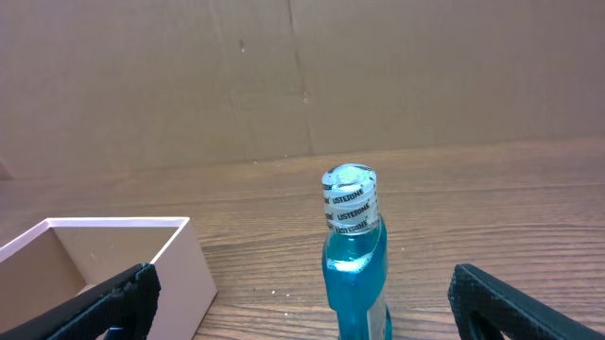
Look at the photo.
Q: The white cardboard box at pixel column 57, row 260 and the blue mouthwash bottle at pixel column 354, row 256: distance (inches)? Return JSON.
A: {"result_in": 14.3}
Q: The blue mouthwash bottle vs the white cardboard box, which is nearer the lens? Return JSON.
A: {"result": "blue mouthwash bottle"}
